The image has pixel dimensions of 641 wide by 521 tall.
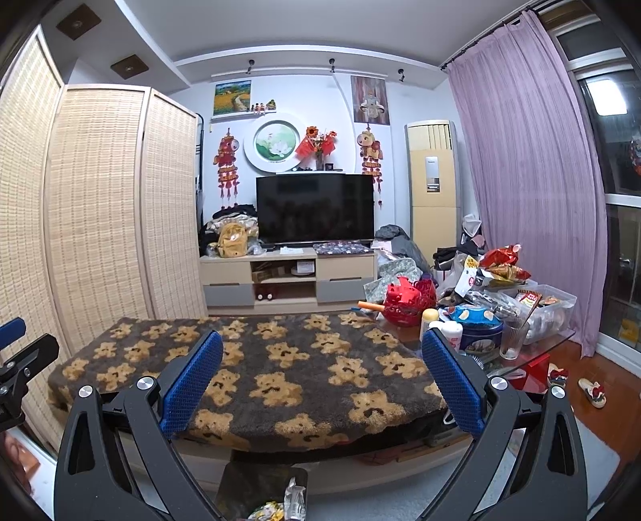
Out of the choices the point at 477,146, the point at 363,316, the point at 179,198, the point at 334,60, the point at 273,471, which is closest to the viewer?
the point at 273,471

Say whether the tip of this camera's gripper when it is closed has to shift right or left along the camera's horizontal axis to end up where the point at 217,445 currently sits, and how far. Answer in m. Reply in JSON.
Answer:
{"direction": "left", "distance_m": 0.213}

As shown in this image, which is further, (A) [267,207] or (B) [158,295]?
(A) [267,207]

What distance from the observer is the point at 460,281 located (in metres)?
0.708

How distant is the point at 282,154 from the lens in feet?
7.280

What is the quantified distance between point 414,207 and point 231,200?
5.668ft

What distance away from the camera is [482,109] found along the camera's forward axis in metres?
1.511

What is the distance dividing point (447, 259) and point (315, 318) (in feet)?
4.580

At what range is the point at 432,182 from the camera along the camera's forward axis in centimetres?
194.0

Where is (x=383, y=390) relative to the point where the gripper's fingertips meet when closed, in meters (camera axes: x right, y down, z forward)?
(0.137, 0.237, 0.342)

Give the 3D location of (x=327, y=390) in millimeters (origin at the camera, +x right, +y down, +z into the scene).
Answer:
(17, 275, 490)

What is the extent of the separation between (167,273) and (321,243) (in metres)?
1.398

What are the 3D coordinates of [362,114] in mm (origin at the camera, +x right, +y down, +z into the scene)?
(445, -1555, 2203)

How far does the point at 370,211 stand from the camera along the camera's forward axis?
7.339 feet

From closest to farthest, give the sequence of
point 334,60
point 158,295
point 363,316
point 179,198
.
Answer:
1. point 363,316
2. point 158,295
3. point 179,198
4. point 334,60

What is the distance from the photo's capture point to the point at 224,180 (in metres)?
2.206

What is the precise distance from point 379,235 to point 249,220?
1.179 metres

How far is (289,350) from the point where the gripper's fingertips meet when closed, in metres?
0.578

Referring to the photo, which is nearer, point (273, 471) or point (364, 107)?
point (273, 471)

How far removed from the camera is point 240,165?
2.197 m

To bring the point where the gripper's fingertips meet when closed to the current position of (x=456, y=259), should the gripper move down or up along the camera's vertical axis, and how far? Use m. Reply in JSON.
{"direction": "up", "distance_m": 0.056}

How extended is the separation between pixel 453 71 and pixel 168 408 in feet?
9.759

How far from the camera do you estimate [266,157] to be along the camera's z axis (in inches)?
86.98

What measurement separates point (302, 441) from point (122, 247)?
100.8cm

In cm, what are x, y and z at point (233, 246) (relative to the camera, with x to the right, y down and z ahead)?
(-67.7, -13.9, 186.2)

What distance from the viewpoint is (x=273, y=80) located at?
80.47 inches

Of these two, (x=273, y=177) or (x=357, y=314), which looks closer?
(x=357, y=314)
